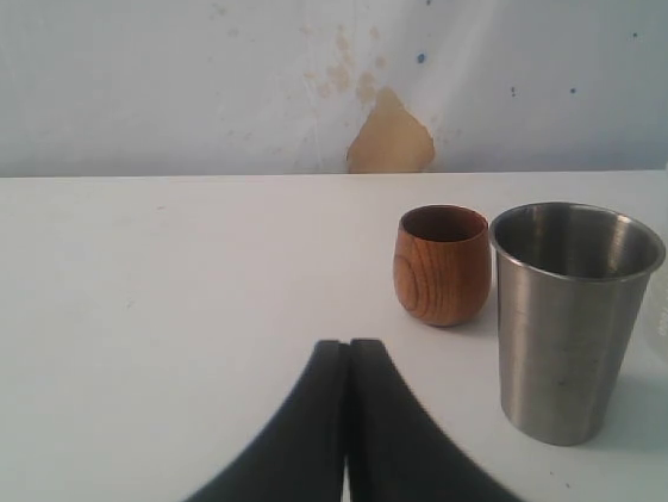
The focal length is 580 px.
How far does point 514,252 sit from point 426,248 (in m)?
0.074

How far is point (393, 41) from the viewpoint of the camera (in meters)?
0.666

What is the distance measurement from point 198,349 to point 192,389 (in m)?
0.041

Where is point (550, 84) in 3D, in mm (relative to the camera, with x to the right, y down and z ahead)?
(256, -197, 683)

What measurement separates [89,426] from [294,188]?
1.240 ft

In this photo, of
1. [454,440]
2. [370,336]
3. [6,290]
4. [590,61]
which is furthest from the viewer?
[590,61]

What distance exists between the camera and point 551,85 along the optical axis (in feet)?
2.244

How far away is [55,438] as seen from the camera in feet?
1.207

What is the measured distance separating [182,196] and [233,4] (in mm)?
226

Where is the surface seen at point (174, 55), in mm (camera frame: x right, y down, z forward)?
(-189, -231, 687)

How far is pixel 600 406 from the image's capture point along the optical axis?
13.46 inches

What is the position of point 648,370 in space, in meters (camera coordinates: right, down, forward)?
(0.213, 0.080, 0.404)

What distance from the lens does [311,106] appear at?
71.0 cm

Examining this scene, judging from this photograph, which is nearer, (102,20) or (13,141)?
(102,20)

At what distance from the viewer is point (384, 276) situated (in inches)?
20.31

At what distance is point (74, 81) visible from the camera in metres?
0.708

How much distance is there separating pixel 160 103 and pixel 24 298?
1.020 ft

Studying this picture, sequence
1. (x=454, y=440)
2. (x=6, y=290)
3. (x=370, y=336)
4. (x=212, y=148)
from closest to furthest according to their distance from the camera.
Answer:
(x=454, y=440), (x=370, y=336), (x=6, y=290), (x=212, y=148)

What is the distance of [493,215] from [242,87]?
334 mm

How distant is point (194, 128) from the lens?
731 mm

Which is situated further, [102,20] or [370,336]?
[102,20]

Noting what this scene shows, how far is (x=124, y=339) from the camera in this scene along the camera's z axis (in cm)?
45.0

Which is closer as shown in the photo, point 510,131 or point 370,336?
point 370,336
